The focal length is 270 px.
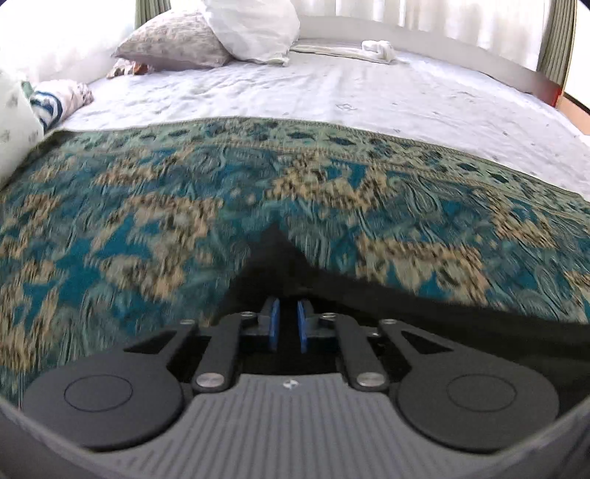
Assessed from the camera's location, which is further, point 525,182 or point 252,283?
point 525,182

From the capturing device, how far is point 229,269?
18.7 centimetres

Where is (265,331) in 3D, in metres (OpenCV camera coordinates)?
(-0.009, 0.032, 0.086)

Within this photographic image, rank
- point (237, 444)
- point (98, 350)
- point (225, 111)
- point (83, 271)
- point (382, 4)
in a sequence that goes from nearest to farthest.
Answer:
1. point (237, 444)
2. point (98, 350)
3. point (83, 271)
4. point (225, 111)
5. point (382, 4)

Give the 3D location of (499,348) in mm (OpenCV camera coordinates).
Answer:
(119, 66, 114)

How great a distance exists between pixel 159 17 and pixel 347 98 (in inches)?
30.80

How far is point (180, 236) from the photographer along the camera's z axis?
20.7cm

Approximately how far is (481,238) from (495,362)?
0.655 feet

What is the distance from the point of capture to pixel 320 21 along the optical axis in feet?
3.346

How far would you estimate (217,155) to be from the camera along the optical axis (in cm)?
29.6

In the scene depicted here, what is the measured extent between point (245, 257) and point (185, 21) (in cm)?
88.9

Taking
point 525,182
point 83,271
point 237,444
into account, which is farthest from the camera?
point 525,182

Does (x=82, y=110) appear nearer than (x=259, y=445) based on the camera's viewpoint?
No

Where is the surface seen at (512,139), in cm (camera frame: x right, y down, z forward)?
(43.2, -18.5, 38.9)

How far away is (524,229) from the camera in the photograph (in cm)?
21.9

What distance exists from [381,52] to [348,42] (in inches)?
15.55

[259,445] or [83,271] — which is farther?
[83,271]

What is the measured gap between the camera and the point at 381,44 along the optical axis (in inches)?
29.93

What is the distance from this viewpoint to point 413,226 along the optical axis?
8.63 inches

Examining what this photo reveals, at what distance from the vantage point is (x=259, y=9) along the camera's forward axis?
1.990 feet

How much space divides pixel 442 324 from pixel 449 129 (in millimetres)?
379

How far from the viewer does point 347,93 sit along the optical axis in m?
0.474

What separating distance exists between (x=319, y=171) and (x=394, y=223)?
0.092 meters
